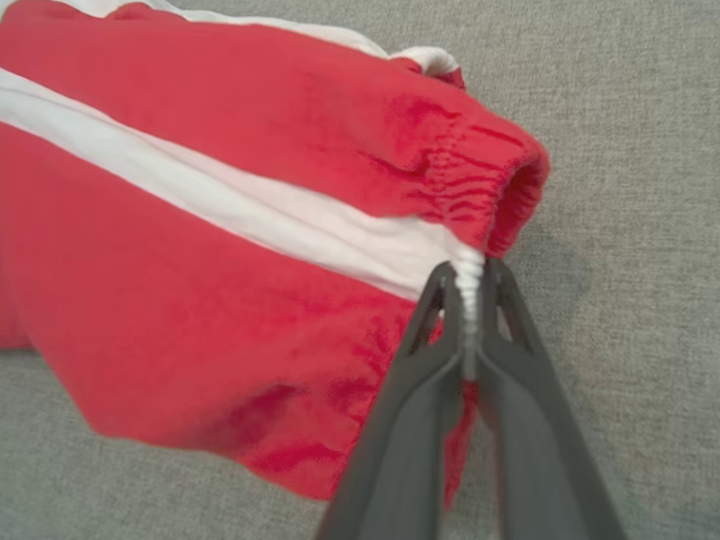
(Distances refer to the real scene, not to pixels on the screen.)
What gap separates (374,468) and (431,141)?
2.65 inches

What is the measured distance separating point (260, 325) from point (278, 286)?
1.1cm

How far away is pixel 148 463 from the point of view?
7.15 inches

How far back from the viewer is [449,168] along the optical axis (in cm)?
10.4

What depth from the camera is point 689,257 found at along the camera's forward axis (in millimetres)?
123

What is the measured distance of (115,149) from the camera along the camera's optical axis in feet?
0.56

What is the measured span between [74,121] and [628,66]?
0.18 metres

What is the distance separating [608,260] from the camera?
0.13 metres

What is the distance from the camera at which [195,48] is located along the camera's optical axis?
0.526 feet

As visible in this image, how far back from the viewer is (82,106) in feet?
0.61

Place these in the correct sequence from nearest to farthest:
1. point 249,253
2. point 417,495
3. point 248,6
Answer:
point 417,495 → point 249,253 → point 248,6

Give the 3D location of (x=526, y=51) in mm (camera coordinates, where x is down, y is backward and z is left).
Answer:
(-74, -169, -56)

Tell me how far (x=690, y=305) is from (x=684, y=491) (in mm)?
43

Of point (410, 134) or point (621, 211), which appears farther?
point (621, 211)

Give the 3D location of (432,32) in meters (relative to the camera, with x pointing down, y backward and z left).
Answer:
(-0.089, -0.191, -0.027)

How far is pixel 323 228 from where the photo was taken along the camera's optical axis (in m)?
0.13

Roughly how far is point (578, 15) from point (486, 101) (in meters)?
0.04

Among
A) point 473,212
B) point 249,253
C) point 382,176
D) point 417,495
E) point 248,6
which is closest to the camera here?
point 417,495

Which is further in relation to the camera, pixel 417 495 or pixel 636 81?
pixel 636 81

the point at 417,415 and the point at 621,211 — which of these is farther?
the point at 621,211

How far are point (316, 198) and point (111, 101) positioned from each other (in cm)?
8.8

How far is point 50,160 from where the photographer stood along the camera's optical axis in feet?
0.62

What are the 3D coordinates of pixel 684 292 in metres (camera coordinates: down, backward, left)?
(0.006, -0.121, -0.081)
